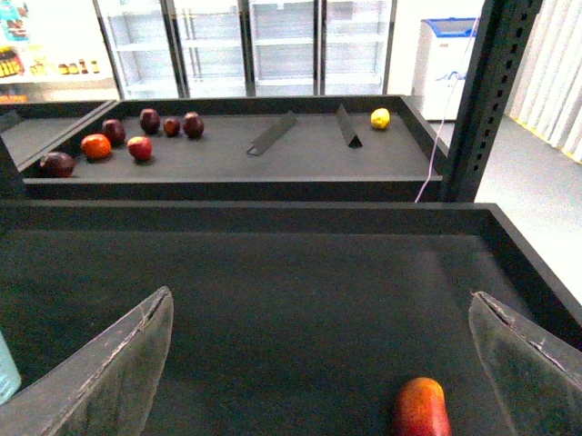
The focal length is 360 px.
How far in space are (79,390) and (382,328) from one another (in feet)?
1.86

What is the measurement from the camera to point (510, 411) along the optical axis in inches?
3.32

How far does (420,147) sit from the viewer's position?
1.15 meters

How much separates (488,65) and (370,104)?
2.782 ft

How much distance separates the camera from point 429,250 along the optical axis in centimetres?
73.5

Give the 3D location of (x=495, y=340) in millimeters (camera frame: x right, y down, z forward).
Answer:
(50, 29, 89)

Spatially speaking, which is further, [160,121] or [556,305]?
[160,121]

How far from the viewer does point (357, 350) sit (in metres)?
0.55

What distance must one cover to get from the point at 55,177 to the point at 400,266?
0.95 meters

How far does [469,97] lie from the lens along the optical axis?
2.146ft

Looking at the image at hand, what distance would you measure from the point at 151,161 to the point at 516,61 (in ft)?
3.19

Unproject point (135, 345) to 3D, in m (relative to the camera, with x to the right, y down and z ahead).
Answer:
(-0.034, 0.027, 0.078)

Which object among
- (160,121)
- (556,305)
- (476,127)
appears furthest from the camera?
(160,121)

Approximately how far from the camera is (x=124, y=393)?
0.246 ft

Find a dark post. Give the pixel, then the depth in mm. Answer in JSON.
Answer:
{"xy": [481, 90], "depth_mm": 633}

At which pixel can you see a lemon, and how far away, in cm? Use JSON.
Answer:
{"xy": [379, 117], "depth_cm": 127.1}

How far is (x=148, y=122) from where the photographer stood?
1.30m

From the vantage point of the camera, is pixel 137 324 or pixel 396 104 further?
pixel 396 104

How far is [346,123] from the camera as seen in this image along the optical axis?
127.6 cm
